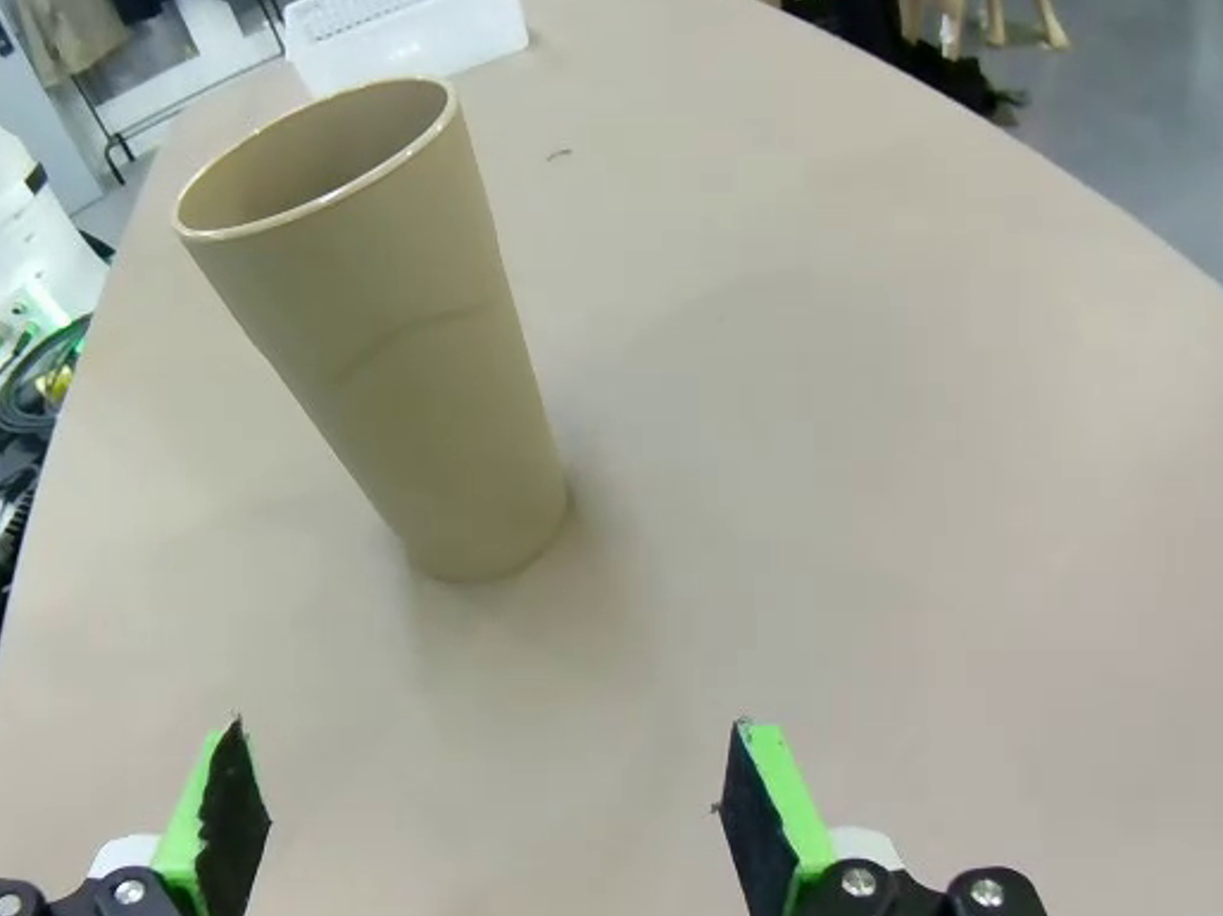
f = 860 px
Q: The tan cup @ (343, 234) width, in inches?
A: 2.8 inches
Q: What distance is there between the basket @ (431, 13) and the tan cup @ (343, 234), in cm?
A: 55.7 centimeters
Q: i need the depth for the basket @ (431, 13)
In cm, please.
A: 64.0 centimeters
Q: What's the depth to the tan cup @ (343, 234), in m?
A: 0.197 meters
